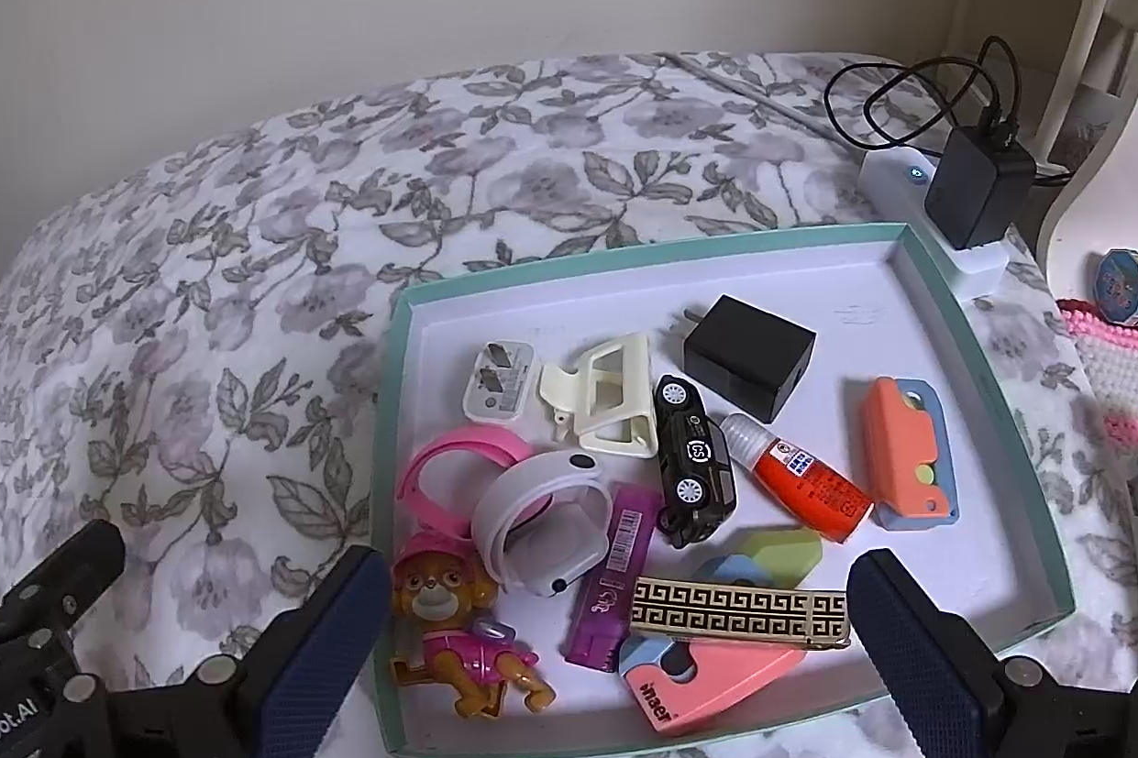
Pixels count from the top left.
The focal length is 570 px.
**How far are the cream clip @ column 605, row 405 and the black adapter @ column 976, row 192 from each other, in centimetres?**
22.6

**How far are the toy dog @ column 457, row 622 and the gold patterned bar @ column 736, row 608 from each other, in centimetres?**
10.4

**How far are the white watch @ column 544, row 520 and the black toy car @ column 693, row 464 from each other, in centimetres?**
6.4

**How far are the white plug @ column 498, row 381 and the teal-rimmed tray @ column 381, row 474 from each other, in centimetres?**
7.3

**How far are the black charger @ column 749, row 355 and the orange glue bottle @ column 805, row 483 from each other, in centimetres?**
6.3

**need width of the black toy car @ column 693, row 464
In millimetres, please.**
29

